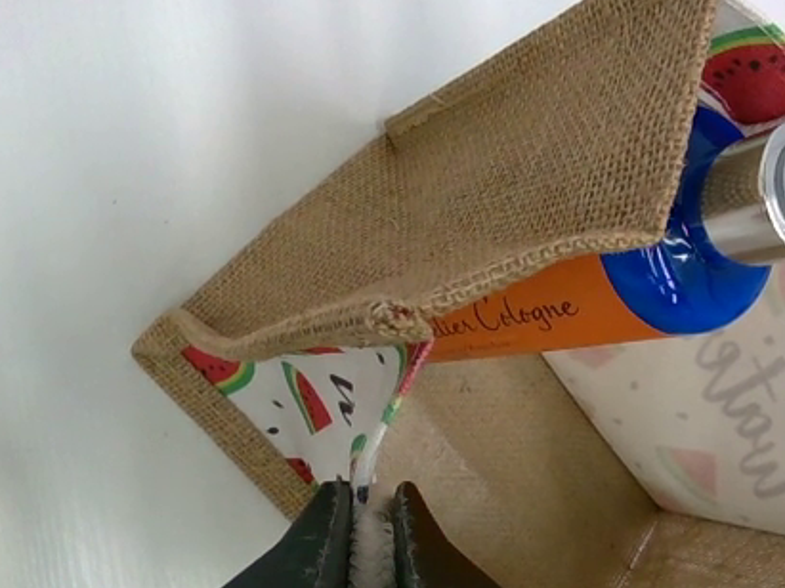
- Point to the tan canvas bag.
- (545, 176)
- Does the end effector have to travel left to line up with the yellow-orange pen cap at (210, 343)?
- Yellow-orange pen cap not found.
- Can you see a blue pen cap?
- No.
